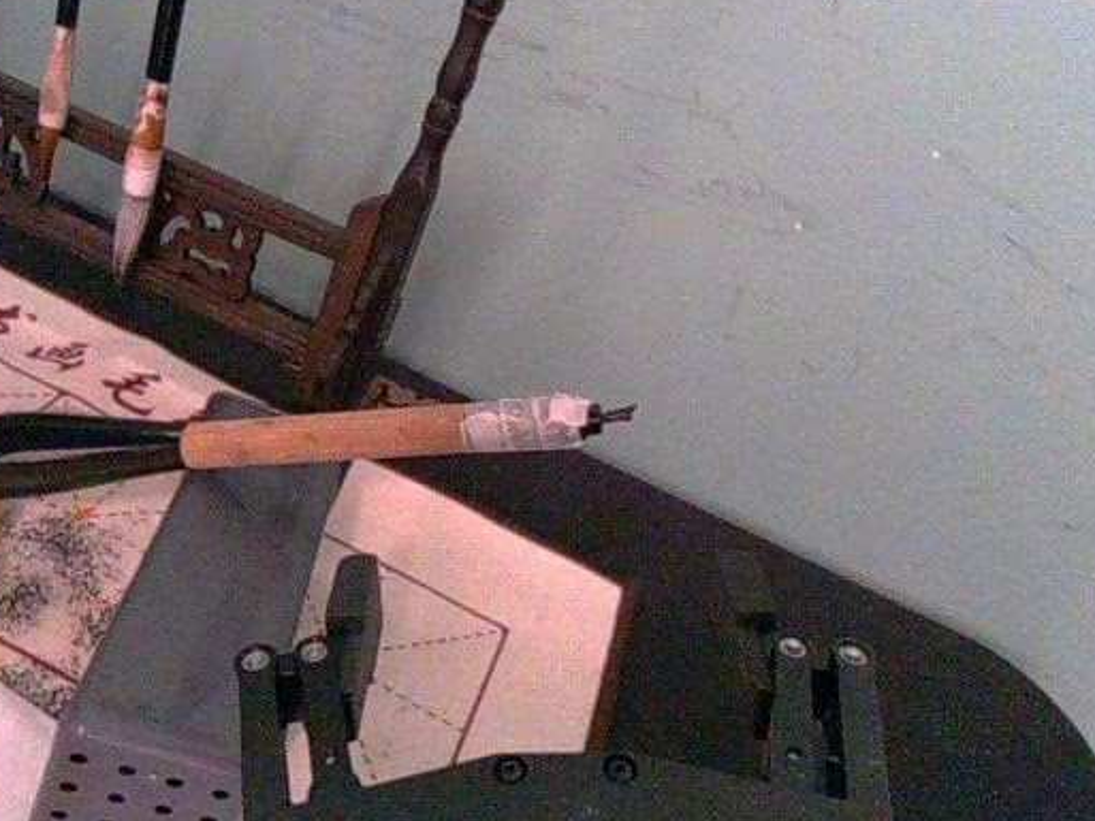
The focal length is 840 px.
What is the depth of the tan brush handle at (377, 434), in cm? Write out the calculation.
Real size ≈ 11.1 cm
Opposite edges: (180, 449), (587, 419)
Apparent size = √((587 - 180)² + (449 - 419)²) = 408 px
Depth = focal length · real size / apparent size = 840 · 11.1 / 408 = 22.9 cm
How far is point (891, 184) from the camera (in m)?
0.367
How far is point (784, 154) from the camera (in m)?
0.375
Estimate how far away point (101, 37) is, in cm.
44.9
